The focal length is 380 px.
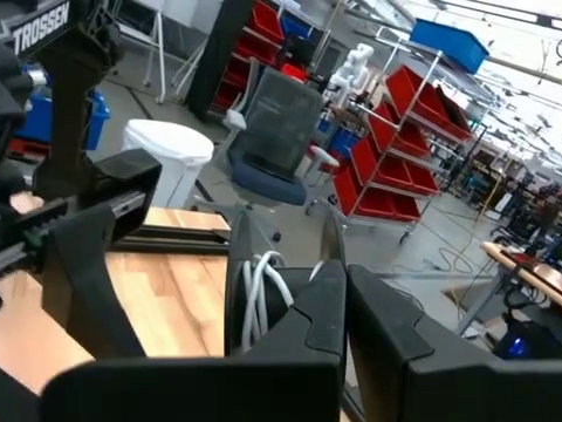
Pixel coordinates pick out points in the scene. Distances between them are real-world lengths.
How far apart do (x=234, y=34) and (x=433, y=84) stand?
7.294 feet

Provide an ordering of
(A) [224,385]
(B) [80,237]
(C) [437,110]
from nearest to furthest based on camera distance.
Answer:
(A) [224,385] < (B) [80,237] < (C) [437,110]

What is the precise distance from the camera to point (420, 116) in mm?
3063

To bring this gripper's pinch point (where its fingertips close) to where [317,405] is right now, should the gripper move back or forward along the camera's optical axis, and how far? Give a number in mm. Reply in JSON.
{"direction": "back", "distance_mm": 72}

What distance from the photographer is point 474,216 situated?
5.000m

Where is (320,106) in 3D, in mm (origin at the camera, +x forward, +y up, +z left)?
(2596, 719, -274)

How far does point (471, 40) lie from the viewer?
270.9cm

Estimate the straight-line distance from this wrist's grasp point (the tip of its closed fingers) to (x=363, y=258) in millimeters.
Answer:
3258

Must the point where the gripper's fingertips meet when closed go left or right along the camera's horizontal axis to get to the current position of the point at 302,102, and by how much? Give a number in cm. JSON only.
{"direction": "right", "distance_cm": 13.2}

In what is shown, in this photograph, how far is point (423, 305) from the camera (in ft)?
9.834

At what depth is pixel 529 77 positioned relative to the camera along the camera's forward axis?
4.152 metres

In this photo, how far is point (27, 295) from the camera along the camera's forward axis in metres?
0.562

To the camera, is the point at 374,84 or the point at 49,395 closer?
the point at 49,395

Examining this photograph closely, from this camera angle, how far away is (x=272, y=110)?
2498mm

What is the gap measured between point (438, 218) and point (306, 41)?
2927 millimetres

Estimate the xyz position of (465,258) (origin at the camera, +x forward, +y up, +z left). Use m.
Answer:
(4.283, -0.556, -2.164)

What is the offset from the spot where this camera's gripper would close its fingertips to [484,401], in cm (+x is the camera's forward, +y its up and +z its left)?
(-7.1, -0.1, -0.2)

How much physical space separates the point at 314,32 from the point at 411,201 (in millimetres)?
2641

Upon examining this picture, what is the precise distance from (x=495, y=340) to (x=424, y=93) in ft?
6.865

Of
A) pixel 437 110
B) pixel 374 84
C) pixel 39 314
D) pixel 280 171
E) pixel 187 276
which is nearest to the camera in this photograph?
pixel 39 314

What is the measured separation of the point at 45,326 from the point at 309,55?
448.7 cm

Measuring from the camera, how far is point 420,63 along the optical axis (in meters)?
3.214

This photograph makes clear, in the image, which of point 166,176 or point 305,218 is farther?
point 305,218

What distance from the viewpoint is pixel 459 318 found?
3077 mm

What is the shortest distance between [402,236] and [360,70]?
75.51 inches

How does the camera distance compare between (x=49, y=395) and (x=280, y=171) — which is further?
(x=280, y=171)

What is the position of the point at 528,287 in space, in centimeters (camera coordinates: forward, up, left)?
(237.1, -50.7, -163.6)
